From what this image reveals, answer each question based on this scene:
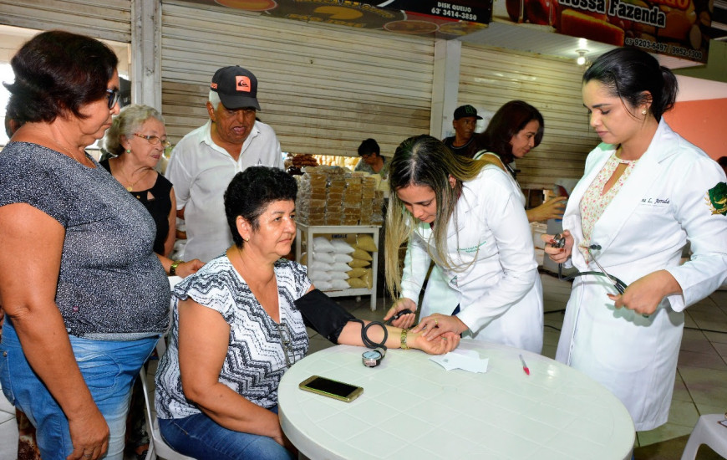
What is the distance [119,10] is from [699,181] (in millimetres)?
5588

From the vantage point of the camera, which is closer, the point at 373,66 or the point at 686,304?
the point at 686,304

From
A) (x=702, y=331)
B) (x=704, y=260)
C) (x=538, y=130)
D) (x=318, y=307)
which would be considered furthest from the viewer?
(x=702, y=331)

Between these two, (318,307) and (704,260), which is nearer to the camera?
(704,260)

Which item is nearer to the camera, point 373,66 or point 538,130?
point 538,130

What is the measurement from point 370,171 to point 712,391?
4.10 meters

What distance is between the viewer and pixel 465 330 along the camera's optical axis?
2.07 m

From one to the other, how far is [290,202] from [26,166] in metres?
0.80

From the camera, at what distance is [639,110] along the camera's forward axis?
1678 millimetres

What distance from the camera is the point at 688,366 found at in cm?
410

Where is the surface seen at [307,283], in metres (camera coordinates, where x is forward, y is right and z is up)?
(1.97, -0.22, -0.21)

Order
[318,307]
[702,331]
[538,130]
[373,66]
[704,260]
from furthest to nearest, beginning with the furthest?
[373,66]
[702,331]
[538,130]
[318,307]
[704,260]

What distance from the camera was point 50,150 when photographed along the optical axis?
4.38 ft

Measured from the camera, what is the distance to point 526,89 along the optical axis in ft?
24.7

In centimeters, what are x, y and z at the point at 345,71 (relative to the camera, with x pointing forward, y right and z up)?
(632, -23, 201)

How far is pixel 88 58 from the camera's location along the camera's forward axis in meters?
1.39

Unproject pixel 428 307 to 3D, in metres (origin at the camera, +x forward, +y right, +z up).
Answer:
(2.34, 0.31, -0.36)

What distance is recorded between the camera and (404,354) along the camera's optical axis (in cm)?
179

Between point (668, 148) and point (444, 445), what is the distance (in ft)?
4.06

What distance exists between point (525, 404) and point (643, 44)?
676 centimetres

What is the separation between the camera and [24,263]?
4.04 ft

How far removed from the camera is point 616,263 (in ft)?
5.85

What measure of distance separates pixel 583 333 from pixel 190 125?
5.02 metres
